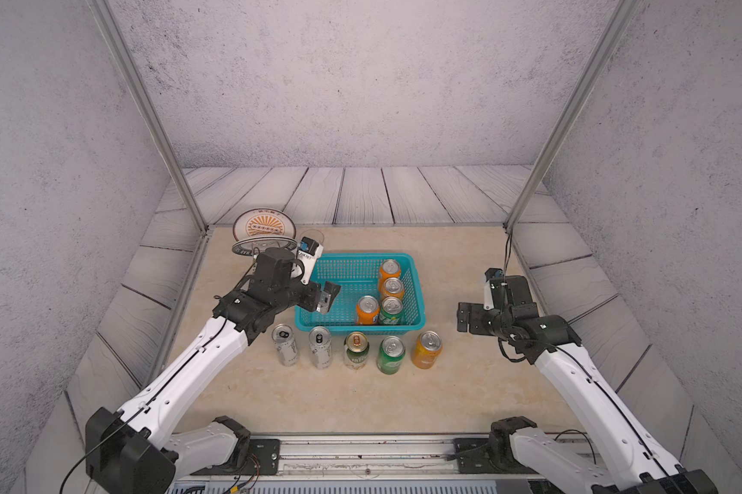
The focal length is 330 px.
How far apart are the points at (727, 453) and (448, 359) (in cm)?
50.5
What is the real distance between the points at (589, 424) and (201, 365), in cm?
54.6
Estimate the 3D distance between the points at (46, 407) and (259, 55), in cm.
89.1
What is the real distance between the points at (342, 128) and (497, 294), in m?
0.647
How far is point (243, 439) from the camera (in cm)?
65.8
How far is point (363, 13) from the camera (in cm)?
76.7
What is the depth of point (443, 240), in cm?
119.6
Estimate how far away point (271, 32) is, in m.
0.792
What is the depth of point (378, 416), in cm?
81.0
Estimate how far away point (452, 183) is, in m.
1.128
